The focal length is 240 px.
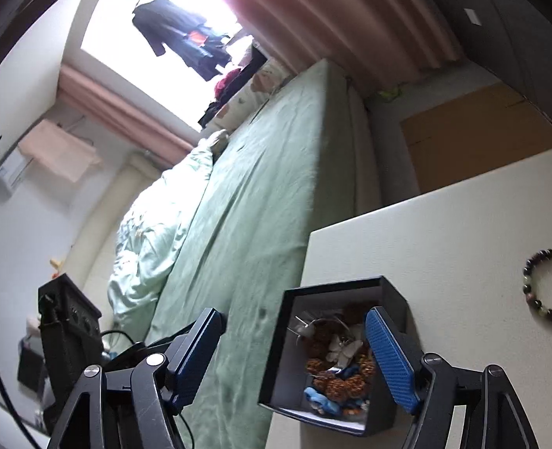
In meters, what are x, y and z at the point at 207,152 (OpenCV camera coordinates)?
(-0.445, -0.476, 1.488)

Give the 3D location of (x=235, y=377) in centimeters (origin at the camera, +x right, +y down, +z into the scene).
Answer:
(-5.8, 20.1, 27.2)

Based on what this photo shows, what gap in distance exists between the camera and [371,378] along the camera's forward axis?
0.433 ft

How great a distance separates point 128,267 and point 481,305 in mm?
1034

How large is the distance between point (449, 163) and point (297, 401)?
0.87m

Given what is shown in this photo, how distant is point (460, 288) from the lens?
0.478 feet

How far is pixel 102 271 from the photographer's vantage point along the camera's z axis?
1588 millimetres

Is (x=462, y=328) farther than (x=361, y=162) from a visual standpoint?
No

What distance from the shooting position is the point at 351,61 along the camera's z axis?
112.2 centimetres

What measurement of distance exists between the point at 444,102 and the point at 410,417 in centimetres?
125.7

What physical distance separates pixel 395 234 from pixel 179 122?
202.9 cm

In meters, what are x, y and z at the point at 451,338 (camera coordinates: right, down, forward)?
(0.131, 0.082, 0.129)

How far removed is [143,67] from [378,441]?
243.9 centimetres

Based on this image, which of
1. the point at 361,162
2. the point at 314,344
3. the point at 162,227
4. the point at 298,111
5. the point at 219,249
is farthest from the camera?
the point at 162,227

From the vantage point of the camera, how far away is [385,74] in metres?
1.10

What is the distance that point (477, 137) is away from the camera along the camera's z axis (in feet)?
2.04

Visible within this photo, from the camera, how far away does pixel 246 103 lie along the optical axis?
1575 mm

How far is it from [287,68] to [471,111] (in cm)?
108.1

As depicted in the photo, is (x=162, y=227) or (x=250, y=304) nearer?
(x=250, y=304)

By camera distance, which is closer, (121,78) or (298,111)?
(298,111)

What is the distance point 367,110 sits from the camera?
4.295 ft

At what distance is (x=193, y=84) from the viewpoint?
71.98 inches

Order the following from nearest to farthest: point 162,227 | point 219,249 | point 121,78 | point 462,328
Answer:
point 462,328 < point 219,249 < point 162,227 < point 121,78
